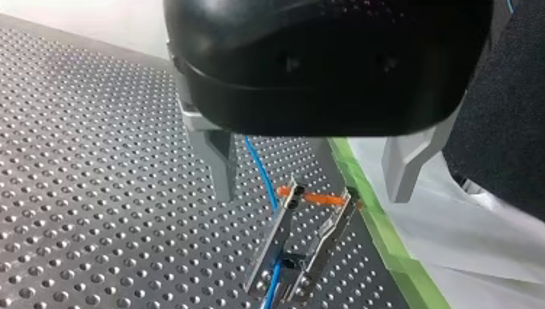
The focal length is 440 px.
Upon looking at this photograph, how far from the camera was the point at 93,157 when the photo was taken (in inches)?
17.47

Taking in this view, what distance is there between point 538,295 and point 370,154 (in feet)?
1.021

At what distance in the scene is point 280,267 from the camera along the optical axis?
0.195 m

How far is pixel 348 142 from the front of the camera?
0.738 meters

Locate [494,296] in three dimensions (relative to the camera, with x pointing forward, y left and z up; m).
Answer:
(0.476, -0.244, -0.156)

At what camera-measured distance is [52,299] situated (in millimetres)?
287

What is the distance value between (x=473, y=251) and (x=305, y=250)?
0.268 meters

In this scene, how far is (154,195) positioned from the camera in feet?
1.387

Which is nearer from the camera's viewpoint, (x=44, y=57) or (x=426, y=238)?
(x=426, y=238)

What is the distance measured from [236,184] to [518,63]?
588 millimetres

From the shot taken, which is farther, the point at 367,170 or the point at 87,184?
the point at 367,170

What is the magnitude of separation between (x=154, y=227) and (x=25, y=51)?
0.384 m

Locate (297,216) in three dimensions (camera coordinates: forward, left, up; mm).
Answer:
(478, -28, -68)

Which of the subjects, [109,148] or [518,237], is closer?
[109,148]

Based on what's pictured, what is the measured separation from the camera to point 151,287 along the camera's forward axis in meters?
0.327

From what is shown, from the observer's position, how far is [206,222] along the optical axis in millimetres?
412

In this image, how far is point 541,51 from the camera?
756 mm
